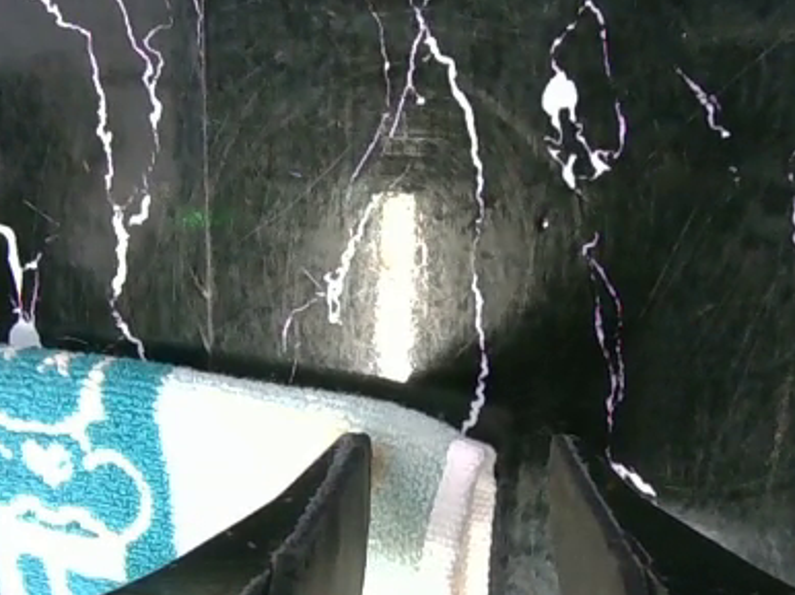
the printed terry towel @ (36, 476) lateral position vs fingertips:
Left 0.089 metres.
the printed terry towel approach depth from the fingertips:
0.007 metres.
